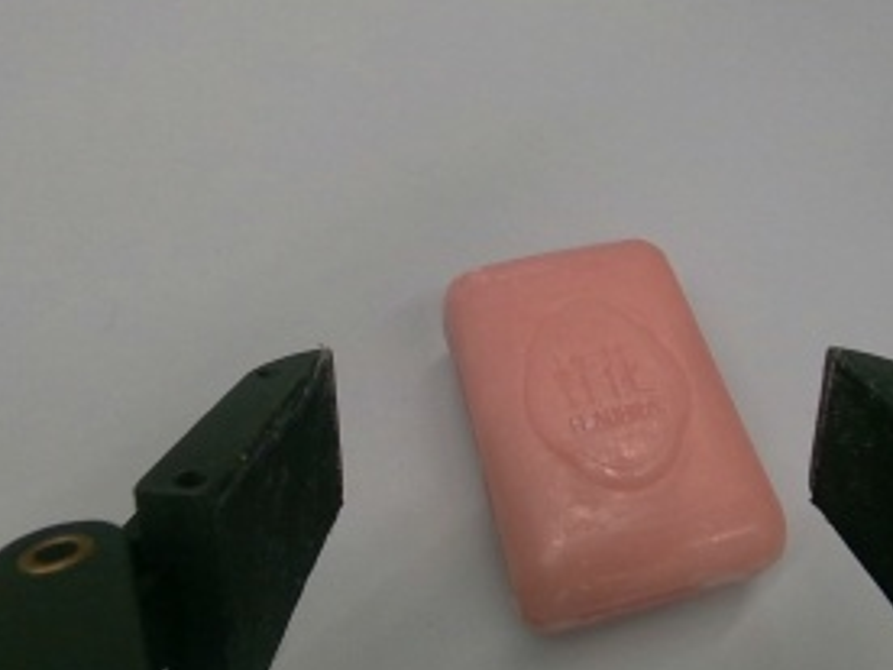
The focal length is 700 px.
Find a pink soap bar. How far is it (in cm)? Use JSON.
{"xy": [635, 506], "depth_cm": 12.7}
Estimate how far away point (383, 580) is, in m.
0.146
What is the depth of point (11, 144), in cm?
21.3
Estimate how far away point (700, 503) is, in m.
0.127
